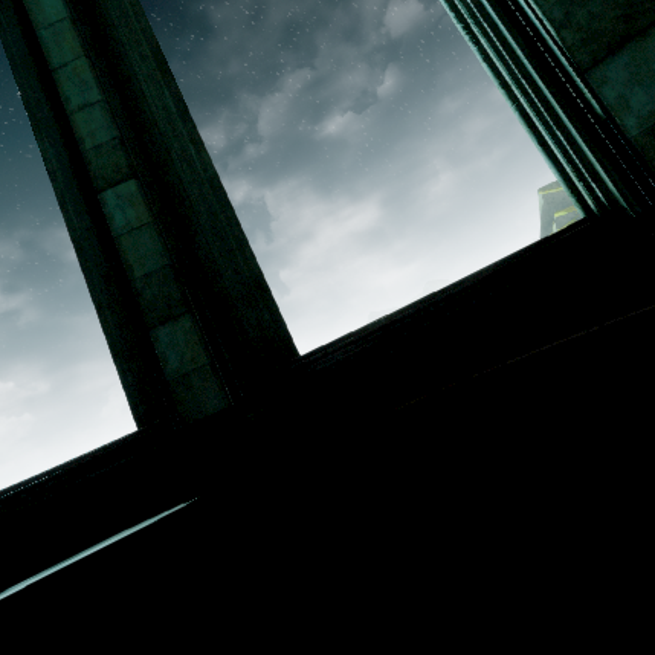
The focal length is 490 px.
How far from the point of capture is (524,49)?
297 centimetres

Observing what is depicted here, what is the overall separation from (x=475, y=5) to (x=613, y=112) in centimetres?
127

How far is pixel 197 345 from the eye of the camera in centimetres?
350

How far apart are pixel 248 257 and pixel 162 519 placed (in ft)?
6.71

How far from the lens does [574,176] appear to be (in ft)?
10.1

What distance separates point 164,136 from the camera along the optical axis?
3897 mm

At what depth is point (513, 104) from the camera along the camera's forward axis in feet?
10.4

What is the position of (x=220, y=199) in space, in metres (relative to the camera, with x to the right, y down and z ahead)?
(-0.93, -1.11, 3.95)

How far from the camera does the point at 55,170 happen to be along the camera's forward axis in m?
3.89

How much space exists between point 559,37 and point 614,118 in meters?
0.51

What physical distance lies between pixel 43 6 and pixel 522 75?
13.0 ft

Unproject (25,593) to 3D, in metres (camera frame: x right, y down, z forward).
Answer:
(-1.49, 1.27, 2.40)

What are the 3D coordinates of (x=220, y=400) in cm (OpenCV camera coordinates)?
(-78, 49, 346)

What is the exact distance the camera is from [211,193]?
155 inches

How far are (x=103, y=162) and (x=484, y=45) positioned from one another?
9.62 ft

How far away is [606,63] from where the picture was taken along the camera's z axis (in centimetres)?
247

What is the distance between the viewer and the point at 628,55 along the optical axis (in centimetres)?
241
